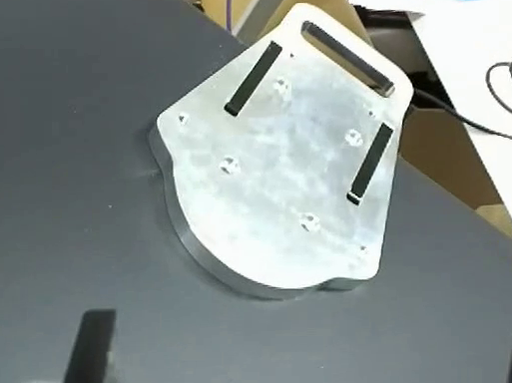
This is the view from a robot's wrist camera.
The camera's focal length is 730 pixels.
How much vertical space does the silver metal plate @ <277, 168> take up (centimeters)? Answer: 2.7
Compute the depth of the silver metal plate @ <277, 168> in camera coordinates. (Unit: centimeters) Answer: 52.8
